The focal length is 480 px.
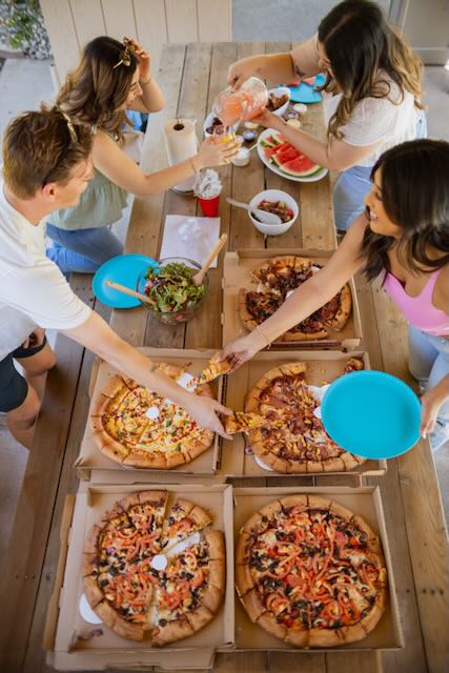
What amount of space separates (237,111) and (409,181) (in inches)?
47.2

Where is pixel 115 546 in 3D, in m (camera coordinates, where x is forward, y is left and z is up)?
(1.57, 0.36, -0.69)

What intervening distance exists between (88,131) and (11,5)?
3780 mm

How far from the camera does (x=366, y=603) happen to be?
1.47 metres

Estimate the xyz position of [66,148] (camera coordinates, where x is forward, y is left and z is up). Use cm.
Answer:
(155, 51, 60)

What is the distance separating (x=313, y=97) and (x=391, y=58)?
95cm

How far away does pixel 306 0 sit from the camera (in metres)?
5.43

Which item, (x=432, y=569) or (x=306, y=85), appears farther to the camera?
(x=306, y=85)

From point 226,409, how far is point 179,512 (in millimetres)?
378

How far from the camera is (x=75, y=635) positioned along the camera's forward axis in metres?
1.42

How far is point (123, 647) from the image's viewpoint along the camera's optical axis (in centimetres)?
141

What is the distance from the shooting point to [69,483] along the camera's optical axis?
2332 millimetres

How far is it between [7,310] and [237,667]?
4.89 ft

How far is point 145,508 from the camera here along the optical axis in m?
1.61

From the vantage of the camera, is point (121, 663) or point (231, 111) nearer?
point (121, 663)

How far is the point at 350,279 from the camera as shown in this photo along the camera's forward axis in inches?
77.6

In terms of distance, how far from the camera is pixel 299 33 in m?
5.14

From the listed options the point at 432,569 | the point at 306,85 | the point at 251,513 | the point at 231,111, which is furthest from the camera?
the point at 306,85

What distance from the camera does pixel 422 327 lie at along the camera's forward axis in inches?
75.5

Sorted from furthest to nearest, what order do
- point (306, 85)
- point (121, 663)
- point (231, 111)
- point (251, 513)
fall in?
point (306, 85), point (231, 111), point (251, 513), point (121, 663)

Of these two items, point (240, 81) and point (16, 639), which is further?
point (240, 81)

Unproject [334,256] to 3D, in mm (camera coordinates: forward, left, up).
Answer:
(1859, -427, 311)

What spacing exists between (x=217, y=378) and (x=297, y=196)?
1146 mm
